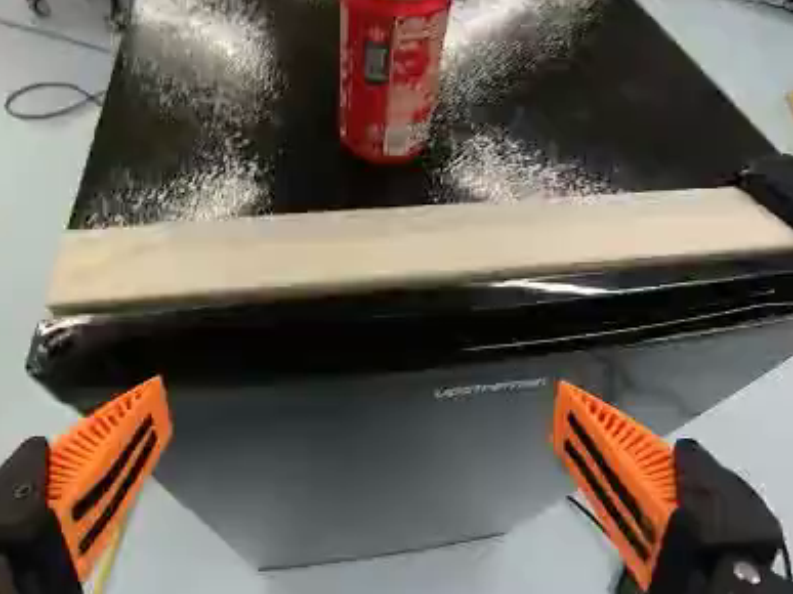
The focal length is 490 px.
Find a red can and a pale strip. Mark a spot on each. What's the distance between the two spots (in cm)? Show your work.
Red can: at (396, 68), depth ~ 25.8 cm
Pale strip: at (423, 248), depth ~ 27.6 cm
Offset across the image ~ 9.5 cm
Depth offset = 27.6 - 25.8 = 1.8 cm
Distance = sqrt(offset across the image**2 + depth offset**2) = sqrt(9.5**2 + 1.8**2) = 9.7 cm
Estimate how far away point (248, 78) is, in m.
0.378
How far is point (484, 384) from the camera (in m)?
0.290
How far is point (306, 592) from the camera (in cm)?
84.6
